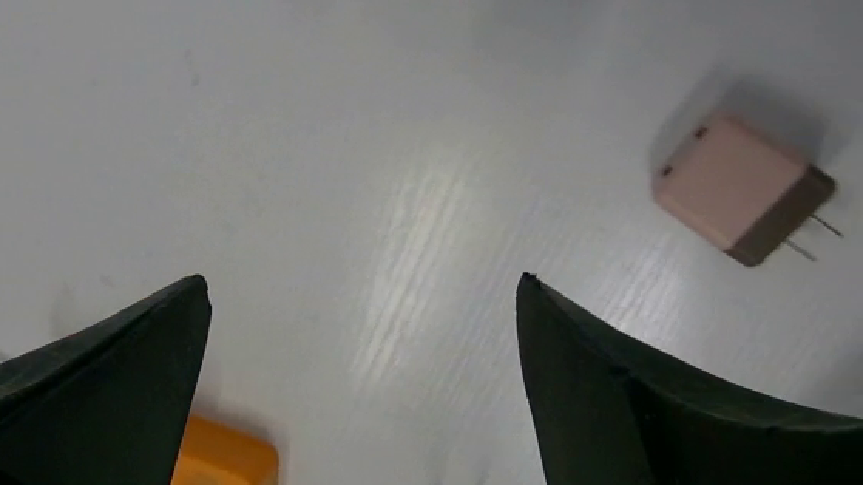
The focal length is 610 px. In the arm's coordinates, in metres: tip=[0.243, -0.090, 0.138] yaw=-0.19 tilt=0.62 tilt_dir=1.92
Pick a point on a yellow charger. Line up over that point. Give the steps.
Yellow charger: pixel (226, 476)
Where the gripper would land: (478, 161)
Gap right in the picture ≈ -0.127 m
Gap up in the picture ≈ -0.186 m
Picture right, in the arm's axes = (cos(yaw), sin(yaw)) = (cos(-0.19), sin(-0.19)) = (0.982, -0.189)
Picture up, in the arm's axes = (-sin(yaw), cos(yaw)) = (0.189, 0.982)
Move = gap right × picture right + gap up × picture up = -0.127 × (0.982, -0.189) + (-0.186) × (0.189, 0.982) = (-0.160, -0.159) m
Target = tip + move = (0.243, -0.090) + (-0.160, -0.159) = (0.083, -0.249) m
Distance to move = √((-0.160)² + (-0.159)²) = 0.226 m
Lined up to begin with (within 0.02 m)? 0.226 ≥ 0.02, so no
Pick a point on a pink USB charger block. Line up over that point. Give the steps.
Pink USB charger block: pixel (744, 190)
Where the gripper would land: (478, 161)
Gap right in the picture ≈ 0.100 m
Gap up in the picture ≈ 0.006 m, after correcting for the viewing angle (in raw pixels, the point is below the landing spot)
Picture right, in the arm's axes = (cos(yaw), sin(yaw)) = (cos(-0.19), sin(-0.19)) = (0.982, -0.189)
Picture up, in the arm's axes = (-sin(yaw), cos(yaw)) = (0.189, 0.982)
Move = gap right × picture right + gap up × picture up = 0.100 × (0.982, -0.189) + 0.006 × (0.189, 0.982) = (0.099, -0.013) m
Target = tip + move = (0.243, -0.090) + (0.099, -0.013) = (0.342, -0.103) m
Distance to move = √(0.099² + (-0.013)²) = 0.100 m
Lined up to begin with (within 0.02 m)? 0.100 ≥ 0.02, so no
